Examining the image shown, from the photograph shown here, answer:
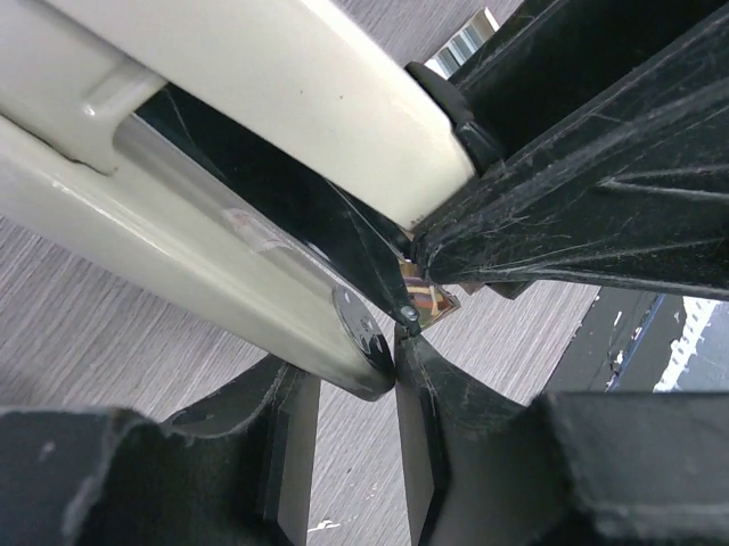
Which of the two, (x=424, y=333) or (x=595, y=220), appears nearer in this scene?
(x=595, y=220)

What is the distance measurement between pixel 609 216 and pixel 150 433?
0.267 ft

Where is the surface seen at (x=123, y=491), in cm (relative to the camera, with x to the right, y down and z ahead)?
(-1.8, 1.6, 3.3)

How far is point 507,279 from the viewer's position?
9.3 cm

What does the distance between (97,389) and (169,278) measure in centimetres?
20.6

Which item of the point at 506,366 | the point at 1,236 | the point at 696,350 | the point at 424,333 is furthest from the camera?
the point at 696,350

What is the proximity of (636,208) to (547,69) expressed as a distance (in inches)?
1.21

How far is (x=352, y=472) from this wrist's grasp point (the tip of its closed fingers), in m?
0.180

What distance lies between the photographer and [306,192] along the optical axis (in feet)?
0.298

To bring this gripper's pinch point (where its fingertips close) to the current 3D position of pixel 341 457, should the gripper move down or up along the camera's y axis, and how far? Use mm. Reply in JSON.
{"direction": "down", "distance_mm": 99}

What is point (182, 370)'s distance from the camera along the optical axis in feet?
0.818

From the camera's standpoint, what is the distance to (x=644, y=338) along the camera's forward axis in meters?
0.380

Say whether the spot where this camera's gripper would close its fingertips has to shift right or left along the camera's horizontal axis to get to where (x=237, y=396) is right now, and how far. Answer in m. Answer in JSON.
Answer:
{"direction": "left", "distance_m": 0.021}

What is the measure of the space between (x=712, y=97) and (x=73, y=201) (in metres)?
0.092

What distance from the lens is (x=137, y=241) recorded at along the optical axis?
0.214 ft

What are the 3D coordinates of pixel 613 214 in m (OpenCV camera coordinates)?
(0.046, -0.011, 0.082)

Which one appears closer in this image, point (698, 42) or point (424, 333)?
point (698, 42)

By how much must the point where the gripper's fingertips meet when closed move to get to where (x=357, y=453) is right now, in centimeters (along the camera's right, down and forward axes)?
(-0.2, 9.8, 14.2)

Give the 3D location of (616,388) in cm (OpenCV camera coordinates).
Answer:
(21.1, 9.5, 37.2)

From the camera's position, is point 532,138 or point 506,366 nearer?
point 532,138

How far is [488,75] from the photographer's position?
0.295 ft

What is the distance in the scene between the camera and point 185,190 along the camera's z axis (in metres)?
0.075

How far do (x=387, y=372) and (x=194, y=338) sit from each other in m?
0.166

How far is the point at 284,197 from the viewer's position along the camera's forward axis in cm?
9.0

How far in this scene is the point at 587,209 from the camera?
0.264ft

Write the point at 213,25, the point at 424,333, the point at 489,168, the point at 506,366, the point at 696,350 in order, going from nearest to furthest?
the point at 213,25, the point at 489,168, the point at 424,333, the point at 506,366, the point at 696,350
